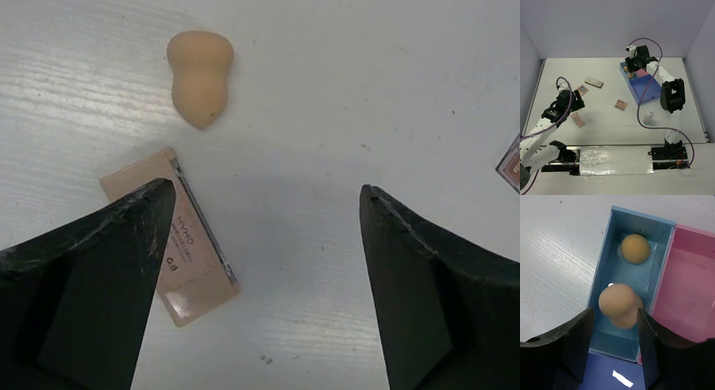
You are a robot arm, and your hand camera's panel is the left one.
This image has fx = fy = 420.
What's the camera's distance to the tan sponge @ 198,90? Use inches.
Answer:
~9.6 inches
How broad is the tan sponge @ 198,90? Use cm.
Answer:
~3.2 centimetres
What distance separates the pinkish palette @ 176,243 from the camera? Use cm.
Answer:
~25.9 centimetres
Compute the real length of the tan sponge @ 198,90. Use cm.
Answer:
~5.8 centimetres
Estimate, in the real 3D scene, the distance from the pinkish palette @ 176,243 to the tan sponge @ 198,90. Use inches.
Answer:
~3.8 inches
